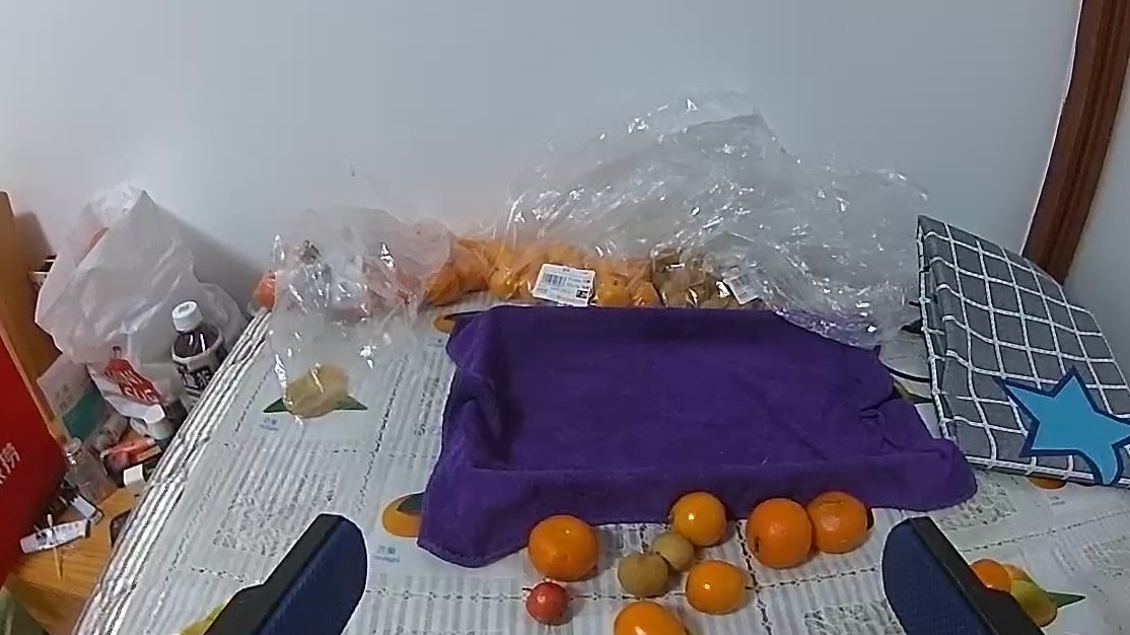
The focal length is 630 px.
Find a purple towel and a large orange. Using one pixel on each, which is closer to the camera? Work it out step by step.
Purple towel: pixel (597, 415), depth ~ 47.4 cm
Large orange: pixel (559, 543), depth ~ 33.8 cm
Depths: 33.8 < 47.4
Closer: large orange
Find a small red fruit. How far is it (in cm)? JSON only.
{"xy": [547, 603], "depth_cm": 31.5}
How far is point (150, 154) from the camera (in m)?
0.577
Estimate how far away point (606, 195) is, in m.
0.643
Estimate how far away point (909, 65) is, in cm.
61.3
